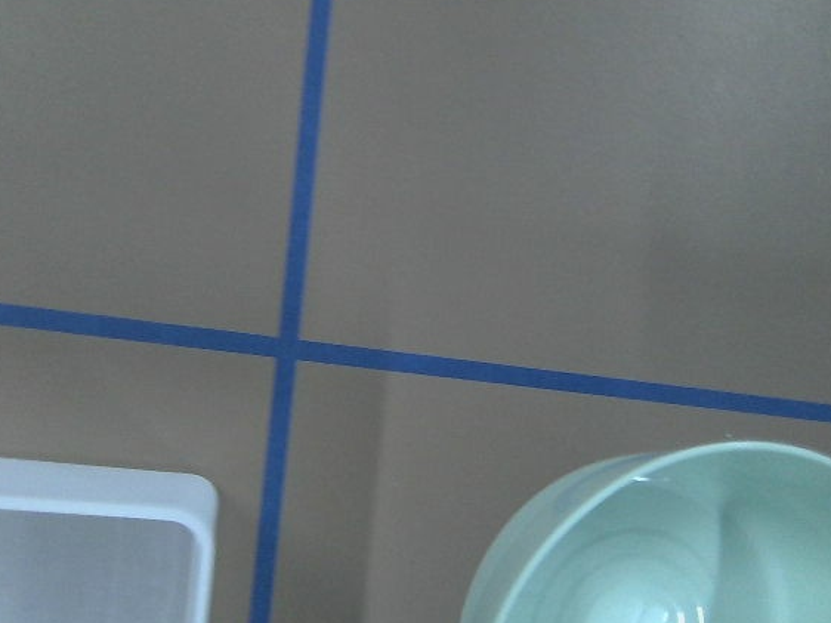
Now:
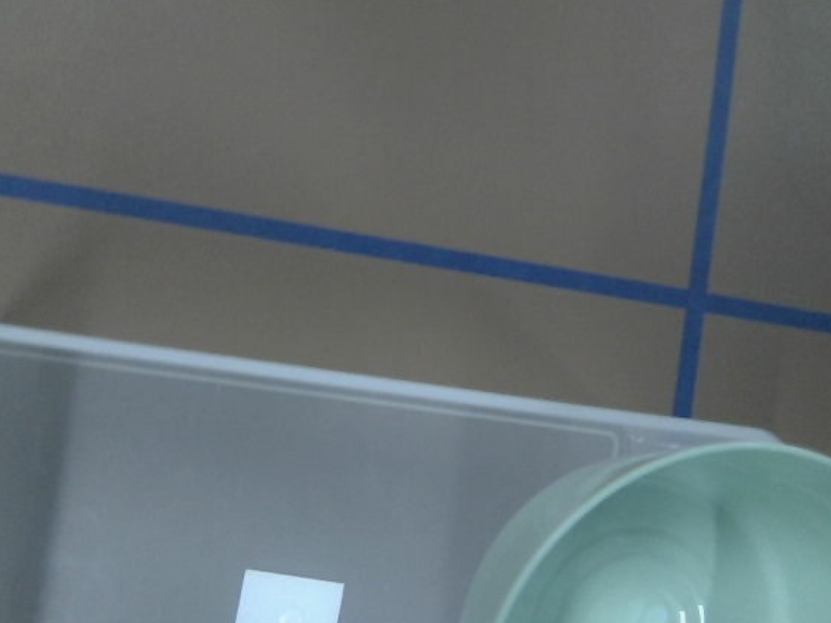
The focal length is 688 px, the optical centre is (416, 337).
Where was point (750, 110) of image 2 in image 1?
[340, 153]
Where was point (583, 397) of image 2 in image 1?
[164, 452]
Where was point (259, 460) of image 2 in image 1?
out of view
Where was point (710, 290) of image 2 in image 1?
[301, 337]
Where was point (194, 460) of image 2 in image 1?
out of view
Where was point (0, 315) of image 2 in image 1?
out of view
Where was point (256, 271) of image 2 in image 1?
out of view
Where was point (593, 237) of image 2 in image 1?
[170, 289]
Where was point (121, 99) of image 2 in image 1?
out of view
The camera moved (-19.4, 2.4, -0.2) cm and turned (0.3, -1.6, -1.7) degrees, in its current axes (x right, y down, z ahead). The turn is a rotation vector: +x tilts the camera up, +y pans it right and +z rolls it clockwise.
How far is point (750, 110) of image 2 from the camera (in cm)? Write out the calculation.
Same point in image 1: (340, 153)
Lens distortion: small
Corrected for the turn = (340, 153) rotated by (-0.3, 1.6, 1.7) degrees = (365, 155)
Shift in x = 365 − 750 = -385 px
Pixels from centre = 365 − 416 = -51 px
Depth = (focal length × move right − pixels from centre × move ahead) ÷ shift = (688 × (-19.4) − (-51) × (-0.2)) ÷ (-385) = (-13347.2 − 10.2) ÷ (-385) = -13357.4 ÷ (-385) = 34.7 cm
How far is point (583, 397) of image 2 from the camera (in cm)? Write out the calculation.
Same point in image 1: (164, 452)
Lens distortion: small
Corrected for the turn = (164, 452) rotated by (-0.3, 1.6, 1.7) degrees = (182, 447)
Shift in x = 182 − 583 = -401 px
Pixels from centre = 182 − 416 = -234 px
Depth = (focal length × move right − pixels from centre × move ahead) ÷ shift = (688 × (-19.4) − (-234) × (-0.2)) ÷ (-401) = (-13347.2 − 46.8) ÷ (-401) = -13394 ÷ (-401) = 33.4 cm
